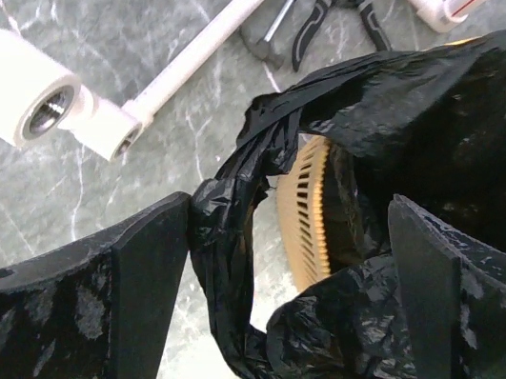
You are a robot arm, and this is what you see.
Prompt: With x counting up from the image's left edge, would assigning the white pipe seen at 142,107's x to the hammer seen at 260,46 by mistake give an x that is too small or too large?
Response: Too small

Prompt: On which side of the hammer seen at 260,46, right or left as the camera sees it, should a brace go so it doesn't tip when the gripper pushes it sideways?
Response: Left

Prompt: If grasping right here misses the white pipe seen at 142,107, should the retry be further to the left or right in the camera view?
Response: Left

